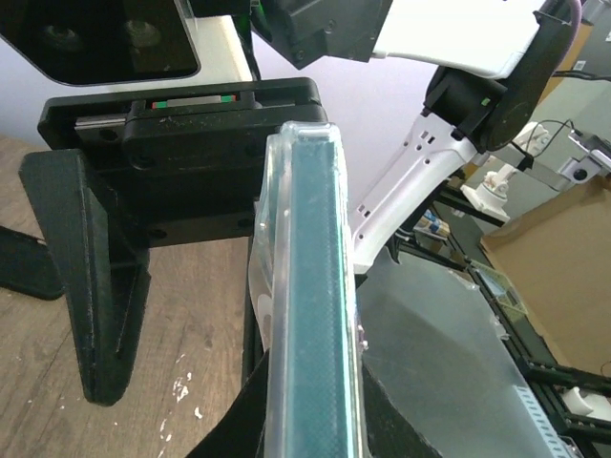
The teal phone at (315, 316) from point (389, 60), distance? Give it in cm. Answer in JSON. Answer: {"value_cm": 67.5}
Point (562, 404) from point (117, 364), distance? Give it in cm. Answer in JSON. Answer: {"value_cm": 83.9}
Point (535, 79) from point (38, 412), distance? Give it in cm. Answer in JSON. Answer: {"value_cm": 54.2}
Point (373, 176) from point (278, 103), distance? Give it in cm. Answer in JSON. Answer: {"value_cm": 64.2}
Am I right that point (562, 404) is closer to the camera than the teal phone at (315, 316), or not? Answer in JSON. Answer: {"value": false}
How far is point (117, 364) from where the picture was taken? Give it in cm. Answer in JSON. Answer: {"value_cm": 11.3}
